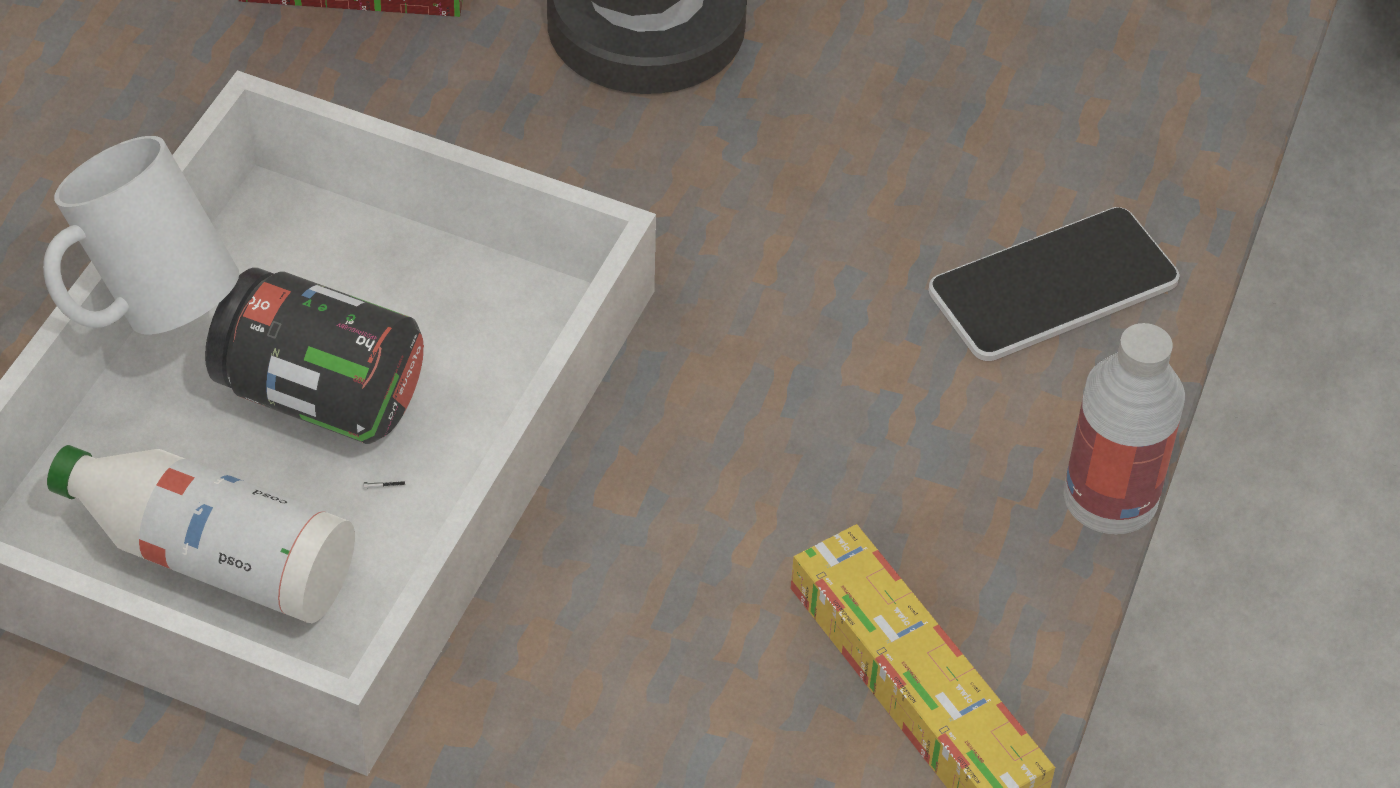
<question>Now find how far the mug at [140, 240] is from the phone at [1053, 283].</question>
<answer>about 1.9 feet</answer>
<question>Now find how far the bottle at [212, 527] is from the jar at [315, 353].</question>
<answer>about 0.4 feet</answer>
<question>Now find how far point [426, 194] is from point [112, 453].</question>
<answer>about 0.9 feet</answer>
<question>Now find how far point [873, 760] is from point [289, 305].</question>
<answer>about 1.5 feet</answer>
